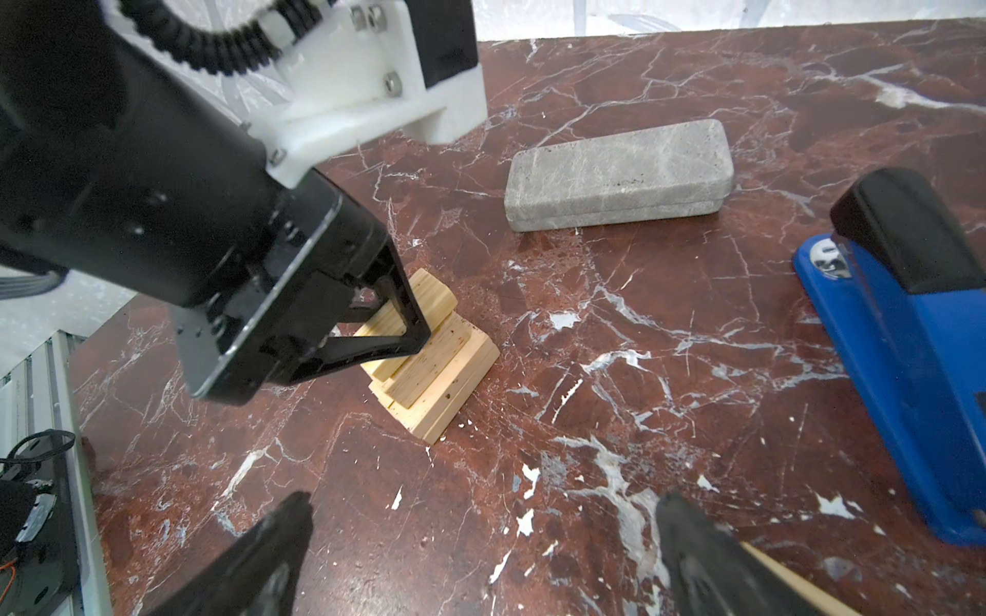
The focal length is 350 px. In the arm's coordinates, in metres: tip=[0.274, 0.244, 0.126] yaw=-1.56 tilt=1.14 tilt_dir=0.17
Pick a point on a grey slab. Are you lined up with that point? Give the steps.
Grey slab: pixel (619, 172)
Where the gripper would land, going straight down: (548, 546)
Gap right in the image ≈ 0.086 m
Gap up in the image ≈ 0.217 m
Image right, in the arm's axes = (cos(yaw), sin(yaw)) = (cos(-1.56), sin(-1.56)) = (0.011, -1.000)
Image up, in the arm's axes = (-sin(yaw), cos(yaw)) = (1.000, 0.011)
Move = gap right · image right + gap up · image up = 0.086 · (0.011, -1.000) + 0.217 · (1.000, 0.011) = (0.218, -0.084) m
Target = tip + move = (0.274, 0.244) + (0.218, -0.084) = (0.492, 0.160) m
Distance to move = √(0.218² + (-0.084)²) = 0.234 m
Lined up (within 0.02 m)? 0.234 ≥ 0.02, so no
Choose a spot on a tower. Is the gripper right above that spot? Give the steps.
Tower: pixel (438, 373)
Where the gripper would land, going straight down: (548, 546)
Gap right in the image ≈ -0.055 m
Gap up in the image ≈ 0.088 m
Image right, in the arm's axes = (cos(yaw), sin(yaw)) = (cos(-1.56), sin(-1.56)) = (0.011, -1.000)
Image up, in the arm's axes = (-sin(yaw), cos(yaw)) = (1.000, 0.011)
Move = gap right · image right + gap up · image up = -0.055 · (0.011, -1.000) + 0.088 · (1.000, 0.011) = (0.087, 0.056) m
Target = tip + move = (0.274, 0.244) + (0.087, 0.056) = (0.361, 0.300) m
Distance to move = √(0.087² + 0.056²) = 0.103 m
Lined up (within 0.02 m)? 0.103 ≥ 0.02, so no
